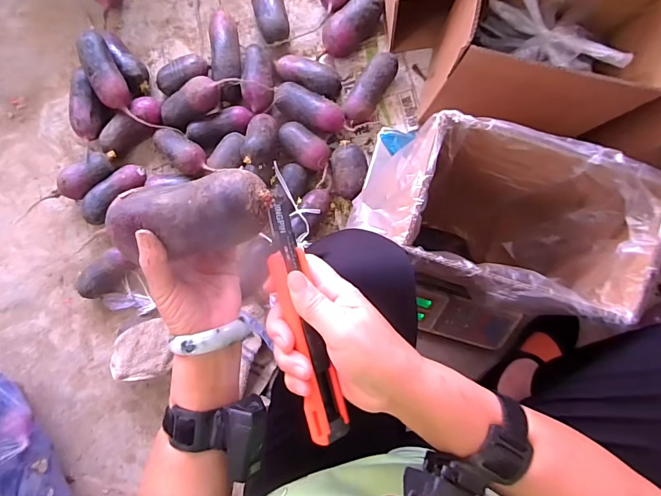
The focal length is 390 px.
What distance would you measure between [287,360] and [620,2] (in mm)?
723

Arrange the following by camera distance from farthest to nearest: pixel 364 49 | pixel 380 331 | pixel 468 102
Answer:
pixel 364 49
pixel 468 102
pixel 380 331

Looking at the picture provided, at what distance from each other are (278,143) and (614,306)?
0.556 m

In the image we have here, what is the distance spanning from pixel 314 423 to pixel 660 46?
2.122ft

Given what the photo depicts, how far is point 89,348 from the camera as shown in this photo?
0.742 m

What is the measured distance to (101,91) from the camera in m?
0.684

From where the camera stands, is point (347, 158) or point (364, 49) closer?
point (347, 158)

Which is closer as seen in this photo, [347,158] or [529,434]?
[529,434]

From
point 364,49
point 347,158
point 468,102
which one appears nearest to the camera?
point 468,102

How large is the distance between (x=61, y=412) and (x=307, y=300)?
0.771 meters

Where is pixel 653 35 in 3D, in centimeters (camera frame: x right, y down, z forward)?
(42.3, -27.7, 58.5)

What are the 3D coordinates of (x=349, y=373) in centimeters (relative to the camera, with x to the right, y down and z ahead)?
(1.2, 8.6, 26.3)

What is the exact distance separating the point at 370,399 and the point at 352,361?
3.5cm

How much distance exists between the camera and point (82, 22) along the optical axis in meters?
0.780

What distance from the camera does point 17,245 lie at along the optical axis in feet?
2.455

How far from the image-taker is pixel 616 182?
43.4cm

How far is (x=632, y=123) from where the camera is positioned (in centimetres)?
65.1

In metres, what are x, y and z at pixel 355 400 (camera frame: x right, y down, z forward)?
(0.018, 0.112, 0.281)

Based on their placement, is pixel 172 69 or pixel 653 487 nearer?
pixel 653 487

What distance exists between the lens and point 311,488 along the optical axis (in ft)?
0.970

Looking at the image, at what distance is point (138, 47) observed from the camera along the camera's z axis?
79.1 cm

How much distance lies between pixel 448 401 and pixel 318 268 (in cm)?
12.8

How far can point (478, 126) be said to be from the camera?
430 millimetres
